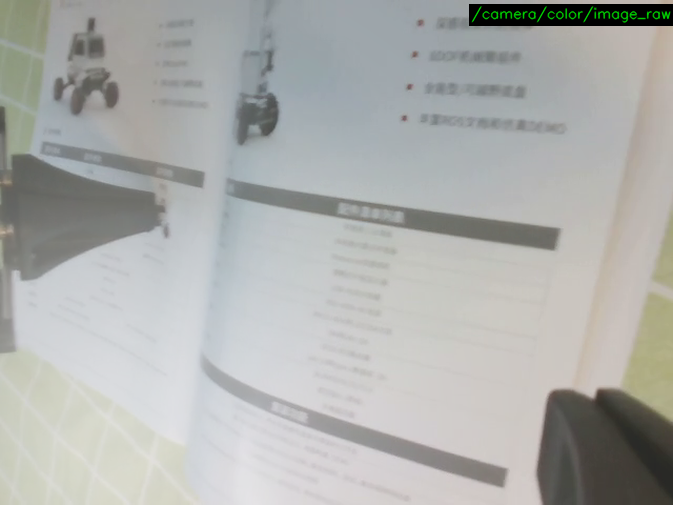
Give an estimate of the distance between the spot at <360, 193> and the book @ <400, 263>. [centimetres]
3.5 cm
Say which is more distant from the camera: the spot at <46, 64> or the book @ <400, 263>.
The spot at <46, 64>
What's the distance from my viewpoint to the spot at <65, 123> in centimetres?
44.3 cm
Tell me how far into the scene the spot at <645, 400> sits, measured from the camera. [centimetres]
21.8 cm
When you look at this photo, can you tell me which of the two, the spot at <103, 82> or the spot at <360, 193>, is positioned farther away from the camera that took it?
The spot at <103, 82>
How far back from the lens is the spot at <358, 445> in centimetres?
27.5 cm
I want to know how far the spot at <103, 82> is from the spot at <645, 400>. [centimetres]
35.9 cm
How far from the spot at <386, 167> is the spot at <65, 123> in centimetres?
28.1 cm
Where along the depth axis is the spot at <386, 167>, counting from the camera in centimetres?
26.2 cm
